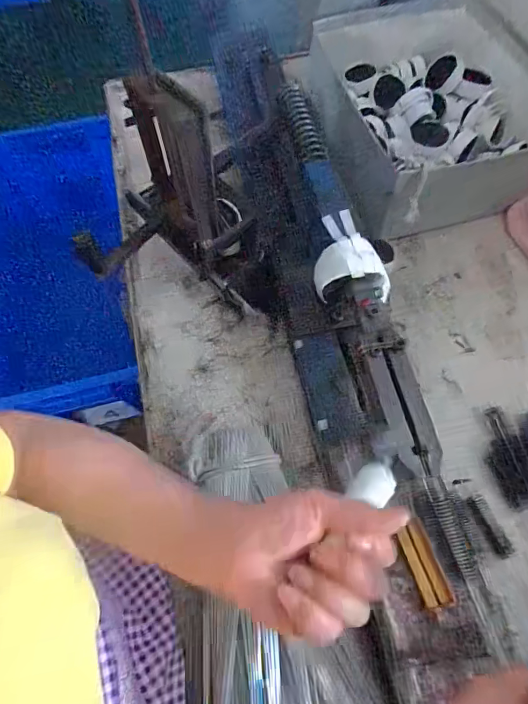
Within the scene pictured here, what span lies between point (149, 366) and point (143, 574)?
22.3 cm

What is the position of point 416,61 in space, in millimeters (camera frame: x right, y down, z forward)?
(243, -464, 686)

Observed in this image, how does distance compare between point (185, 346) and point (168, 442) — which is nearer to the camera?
point (168, 442)

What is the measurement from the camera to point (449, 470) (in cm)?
46.8

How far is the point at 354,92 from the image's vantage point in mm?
666

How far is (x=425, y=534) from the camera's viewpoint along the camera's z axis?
393 millimetres

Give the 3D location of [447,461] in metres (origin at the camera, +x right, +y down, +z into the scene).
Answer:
(0.200, 0.119, 0.471)

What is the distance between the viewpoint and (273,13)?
111.1 cm

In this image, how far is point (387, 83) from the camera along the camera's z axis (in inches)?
26.08

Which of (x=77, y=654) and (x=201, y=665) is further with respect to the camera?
(x=201, y=665)

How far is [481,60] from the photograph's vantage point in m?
0.67

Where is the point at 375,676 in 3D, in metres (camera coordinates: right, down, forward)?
(0.095, 0.277, 0.370)

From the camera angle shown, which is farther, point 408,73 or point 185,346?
point 408,73

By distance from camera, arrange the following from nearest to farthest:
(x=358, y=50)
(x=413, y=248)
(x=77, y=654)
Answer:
(x=77, y=654)
(x=413, y=248)
(x=358, y=50)

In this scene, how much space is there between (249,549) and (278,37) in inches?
53.12

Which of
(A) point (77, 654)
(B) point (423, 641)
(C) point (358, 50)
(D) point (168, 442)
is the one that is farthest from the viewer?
(C) point (358, 50)

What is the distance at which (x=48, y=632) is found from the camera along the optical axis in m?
0.24

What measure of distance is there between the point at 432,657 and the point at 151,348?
0.41m

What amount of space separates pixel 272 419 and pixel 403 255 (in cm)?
28.5

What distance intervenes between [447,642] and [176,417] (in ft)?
1.07

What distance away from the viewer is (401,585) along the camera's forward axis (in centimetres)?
38.2

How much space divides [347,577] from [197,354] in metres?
0.32

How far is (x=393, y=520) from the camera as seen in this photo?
26.8 centimetres
